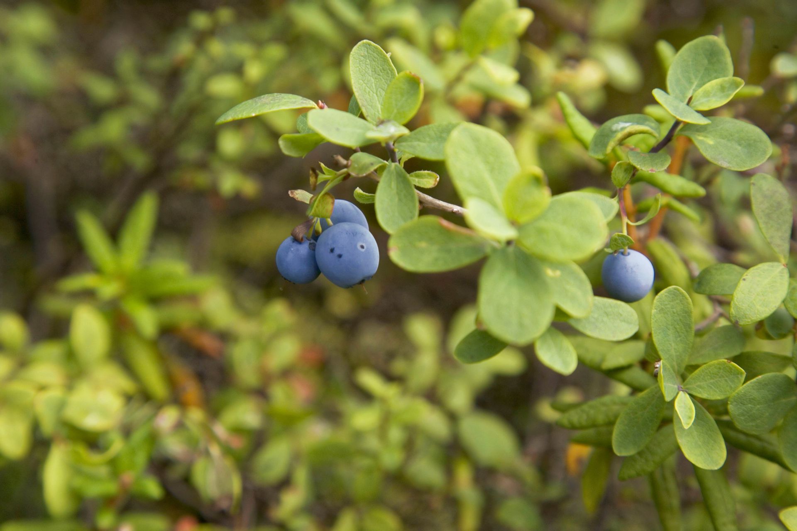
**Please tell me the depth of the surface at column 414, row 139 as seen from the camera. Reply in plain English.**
Maybe 11.4 cm.

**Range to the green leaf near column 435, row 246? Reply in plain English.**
Maybe 10.4 cm.

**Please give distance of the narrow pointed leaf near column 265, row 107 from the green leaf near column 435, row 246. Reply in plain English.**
My estimate is 3.2 cm.

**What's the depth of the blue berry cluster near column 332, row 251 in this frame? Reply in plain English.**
That's 11.5 cm.

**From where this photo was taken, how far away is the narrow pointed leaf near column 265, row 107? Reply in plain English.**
10.9 cm.

